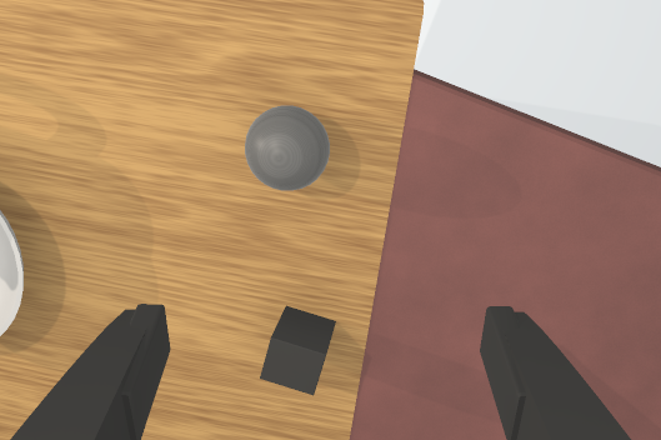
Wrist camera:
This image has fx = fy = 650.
Input: How far must the arm move sideways so the gripper is aligned with the ball?
[A] left by 2.0 cm
[B] right by 2.0 cm
Output: A
Input: gripper has to go left to reach the spot at (x=263, y=385)?
[A] Yes
[B] No
Output: A
Input: What's the range from the camera to the ball?
[A] 46.0 cm
[B] 30.6 cm
Output: B
Input: State the lateral offset of the block with respect to the gripper tips. Use cm.
Output: left by 1.8 cm
Input: Robot, is the spot at (x=269, y=116) under 30 cm from your finger tips?
[A] Yes
[B] No
Output: A
